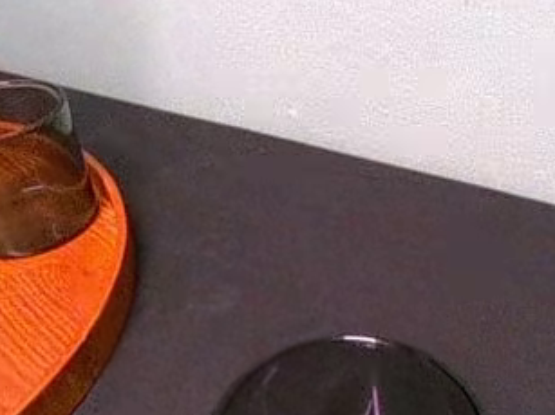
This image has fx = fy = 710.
[request] Quick one: depth of the point at (281, 341)? Measure in inches.
[reply] about 10.9 inches
[request] Quick one: depth of the point at (248, 313)? Measure in inches.
[reply] about 11.6 inches
[request] Quick one: depth of the point at (407, 179)? Measure in inches.
[reply] about 14.8 inches
[request] Quick one: depth of the point at (380, 361)? Measure in inches.
[reply] about 7.5 inches
[request] Quick one: depth of the point at (246, 338)? Measure in inches.
[reply] about 11.1 inches
[request] Quick one: depth of the point at (516, 181)? Measure in inches.
[reply] about 14.2 inches
[request] how far is it the point at (380, 361) to the point at (407, 179)
Measure in inches.
[reply] about 7.8 inches
